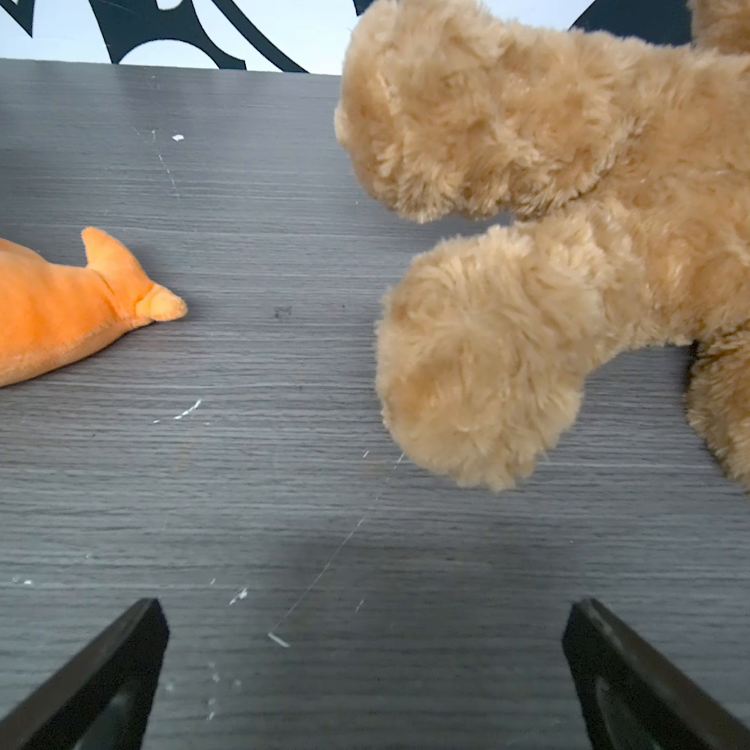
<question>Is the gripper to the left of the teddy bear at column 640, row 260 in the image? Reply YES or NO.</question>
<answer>YES.</answer>
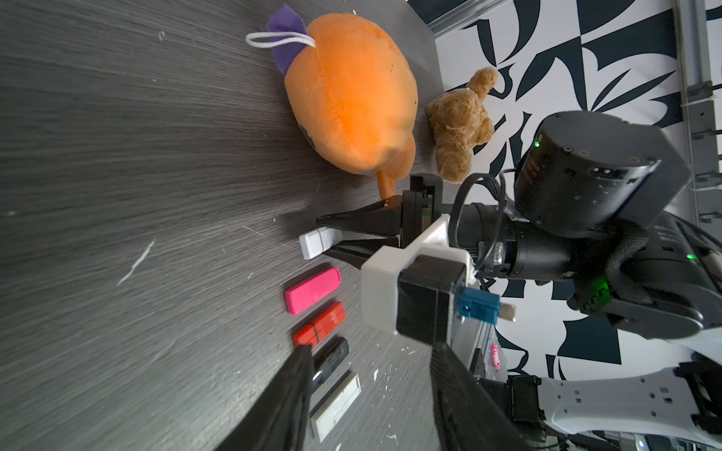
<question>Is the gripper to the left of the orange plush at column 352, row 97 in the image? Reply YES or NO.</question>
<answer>NO.</answer>
